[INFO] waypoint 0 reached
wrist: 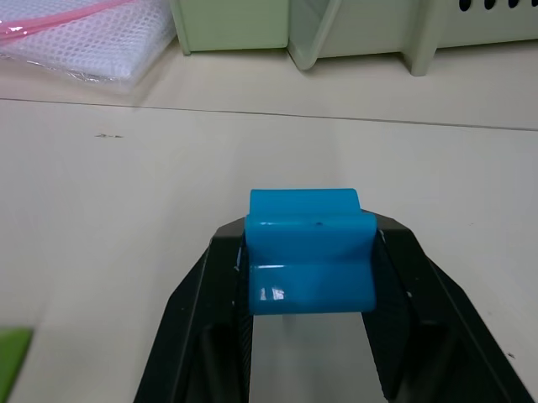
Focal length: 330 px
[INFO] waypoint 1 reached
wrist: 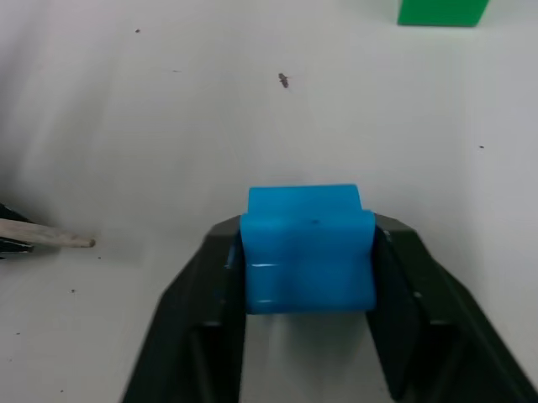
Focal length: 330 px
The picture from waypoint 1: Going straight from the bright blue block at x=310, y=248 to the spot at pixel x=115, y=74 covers 13 centimeters.
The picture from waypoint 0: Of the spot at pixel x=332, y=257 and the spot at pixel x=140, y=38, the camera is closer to the spot at pixel x=332, y=257.
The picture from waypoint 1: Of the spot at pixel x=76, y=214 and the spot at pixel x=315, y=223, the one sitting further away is the spot at pixel x=76, y=214.
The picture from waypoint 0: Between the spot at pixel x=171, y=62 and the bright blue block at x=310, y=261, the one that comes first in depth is the bright blue block at x=310, y=261.
